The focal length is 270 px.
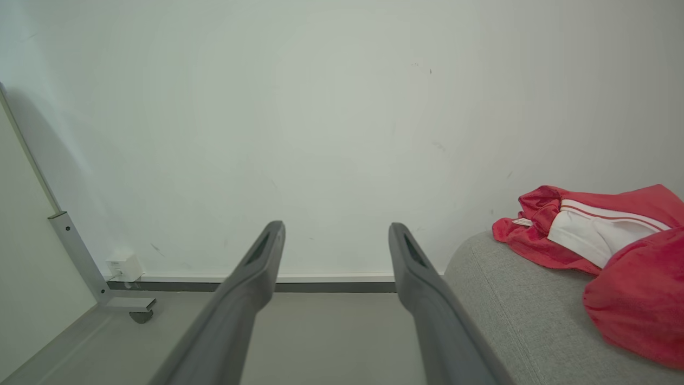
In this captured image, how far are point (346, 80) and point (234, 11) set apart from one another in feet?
0.91

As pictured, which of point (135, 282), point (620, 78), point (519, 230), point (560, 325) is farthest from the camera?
point (135, 282)

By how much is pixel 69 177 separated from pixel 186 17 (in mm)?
658

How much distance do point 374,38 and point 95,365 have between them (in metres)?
1.08

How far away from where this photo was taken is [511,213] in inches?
25.50

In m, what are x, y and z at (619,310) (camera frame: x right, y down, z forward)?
(0.233, 0.099, 0.204)

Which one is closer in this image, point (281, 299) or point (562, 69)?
point (562, 69)

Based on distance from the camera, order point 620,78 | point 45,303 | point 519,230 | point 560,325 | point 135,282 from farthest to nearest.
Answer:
point 135,282 > point 45,303 > point 620,78 > point 519,230 > point 560,325

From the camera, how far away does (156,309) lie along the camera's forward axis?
834mm

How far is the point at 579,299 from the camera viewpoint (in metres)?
0.26

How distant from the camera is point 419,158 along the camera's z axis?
0.64 metres

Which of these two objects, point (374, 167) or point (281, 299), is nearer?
point (374, 167)

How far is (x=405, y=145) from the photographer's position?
63.0cm

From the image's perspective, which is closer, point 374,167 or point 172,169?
point 374,167

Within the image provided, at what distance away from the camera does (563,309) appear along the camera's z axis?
0.855ft

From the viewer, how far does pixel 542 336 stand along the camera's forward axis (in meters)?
0.25

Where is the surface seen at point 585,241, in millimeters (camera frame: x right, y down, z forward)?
(276, 55, 289)

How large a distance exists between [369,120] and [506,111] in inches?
11.52

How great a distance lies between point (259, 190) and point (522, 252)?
1.997 ft

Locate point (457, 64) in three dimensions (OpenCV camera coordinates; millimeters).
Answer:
(235, -261, 558)

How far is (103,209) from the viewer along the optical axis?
2.732ft

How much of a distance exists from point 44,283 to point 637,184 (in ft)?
4.86

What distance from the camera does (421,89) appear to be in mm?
585
